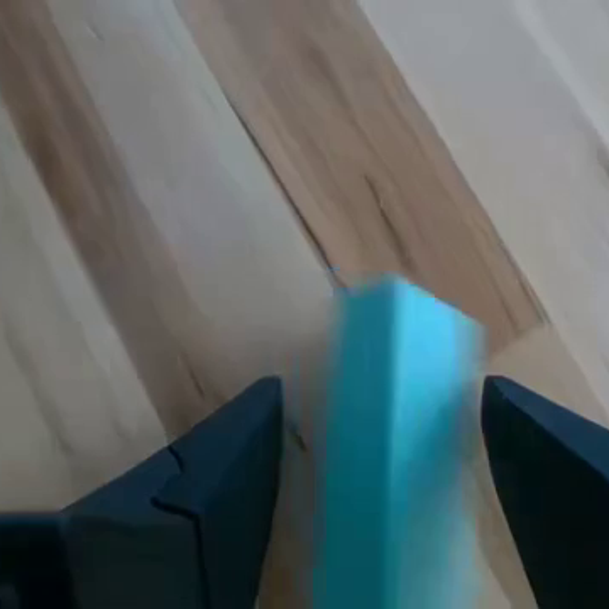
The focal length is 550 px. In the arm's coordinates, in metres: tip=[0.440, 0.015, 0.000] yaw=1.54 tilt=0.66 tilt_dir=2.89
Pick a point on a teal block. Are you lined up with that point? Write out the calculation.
Teal block: at (396, 422)
Where the gripper would land if lowered vertically: (390, 400)
Error right in the picture ≈ -0.002 m
Error up in the picture ≈ -0.005 m
Picture right, in the arm's axes = (cos(yaw), sin(yaw)) = (cos(1.54), sin(1.54)) = (0.031, 1.000)
Picture up, in the arm's axes = (-sin(yaw), cos(yaw)) = (-1.000, 0.031)
Move = error right × picture right + error up × picture up = -0.002 × (0.031, 1.000) + (-0.005) × (-1.000, 0.031) = (0.005, -0.002) m
New position = tip + move = (0.440, 0.015) + (0.005, -0.002) = (0.445, 0.013) m
Distance to move = √(0.005² + (-0.002)²) = 0.005 m
Lined up (within 0.02 m)? 0.005 < 0.02, so yes
